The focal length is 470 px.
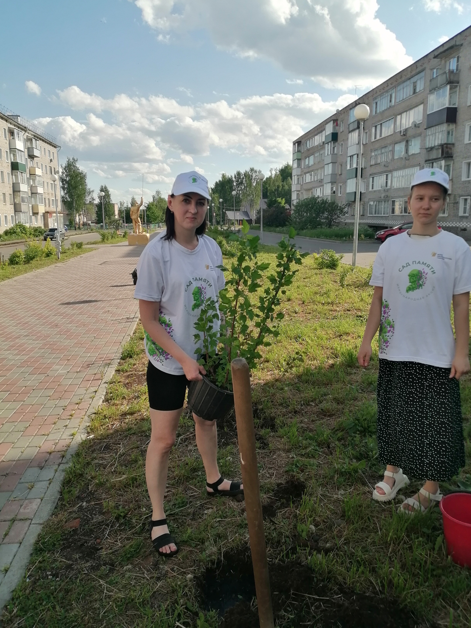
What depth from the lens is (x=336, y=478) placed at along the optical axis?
123 inches

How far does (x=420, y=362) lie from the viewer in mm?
2514

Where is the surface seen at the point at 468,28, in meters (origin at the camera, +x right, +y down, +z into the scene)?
(15.41, -18.82, 30.88)

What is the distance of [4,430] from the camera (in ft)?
13.3

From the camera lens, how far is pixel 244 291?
2406mm

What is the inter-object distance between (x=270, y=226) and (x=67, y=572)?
212 feet

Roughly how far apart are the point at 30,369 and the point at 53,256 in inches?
704

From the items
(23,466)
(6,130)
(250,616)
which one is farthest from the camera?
(6,130)

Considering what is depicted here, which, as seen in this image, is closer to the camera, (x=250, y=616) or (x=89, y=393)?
(x=250, y=616)

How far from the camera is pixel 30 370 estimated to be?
18.7 feet

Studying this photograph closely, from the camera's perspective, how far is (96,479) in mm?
3201

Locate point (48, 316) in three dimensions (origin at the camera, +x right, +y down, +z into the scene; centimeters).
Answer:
(-359, 5, 899)

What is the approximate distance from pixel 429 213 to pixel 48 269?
17.4m

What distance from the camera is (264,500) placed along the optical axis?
294 centimetres

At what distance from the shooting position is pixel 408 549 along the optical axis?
2453 millimetres

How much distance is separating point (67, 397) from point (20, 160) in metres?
63.9

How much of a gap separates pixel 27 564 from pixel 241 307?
173cm

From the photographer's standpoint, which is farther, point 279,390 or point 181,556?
point 279,390

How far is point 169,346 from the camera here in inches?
88.9

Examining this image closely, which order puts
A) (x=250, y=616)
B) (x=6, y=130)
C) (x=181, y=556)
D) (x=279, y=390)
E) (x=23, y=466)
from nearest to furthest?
(x=250, y=616), (x=181, y=556), (x=23, y=466), (x=279, y=390), (x=6, y=130)

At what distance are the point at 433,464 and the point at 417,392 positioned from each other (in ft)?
1.34

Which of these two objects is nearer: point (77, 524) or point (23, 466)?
point (77, 524)

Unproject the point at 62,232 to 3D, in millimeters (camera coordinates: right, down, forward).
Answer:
(-16681, -7891, 45062)
